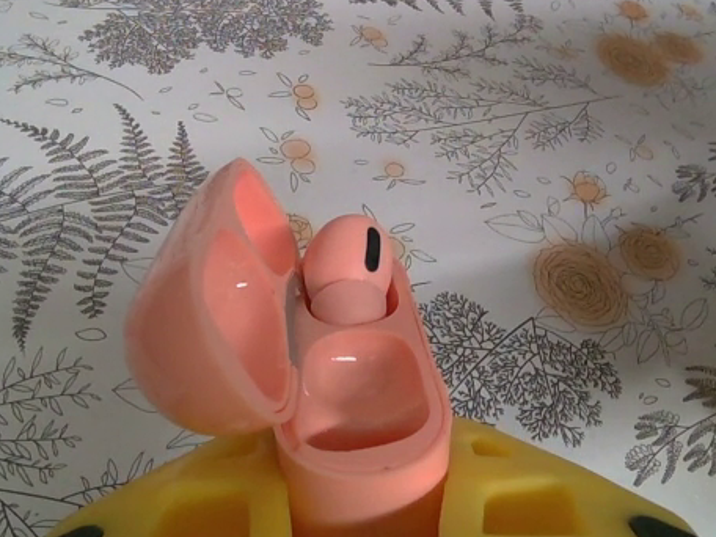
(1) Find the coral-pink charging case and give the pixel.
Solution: column 357, row 401
